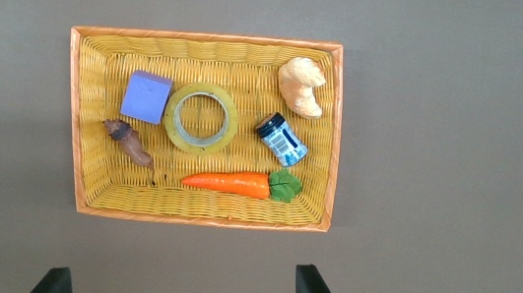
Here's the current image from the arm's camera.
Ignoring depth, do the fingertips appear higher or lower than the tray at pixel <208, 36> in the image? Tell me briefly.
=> The fingertips are lower in the image.
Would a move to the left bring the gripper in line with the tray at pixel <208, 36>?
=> no
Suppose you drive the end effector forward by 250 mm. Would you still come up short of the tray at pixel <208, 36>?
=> yes
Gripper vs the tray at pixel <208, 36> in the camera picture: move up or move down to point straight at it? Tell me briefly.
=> Up, toward the tray at pixel <208, 36>.
